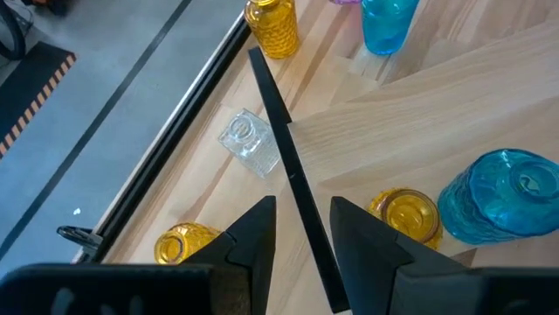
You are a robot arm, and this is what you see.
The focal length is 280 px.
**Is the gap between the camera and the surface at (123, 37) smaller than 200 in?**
yes

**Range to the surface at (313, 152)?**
I'd say 331 mm.

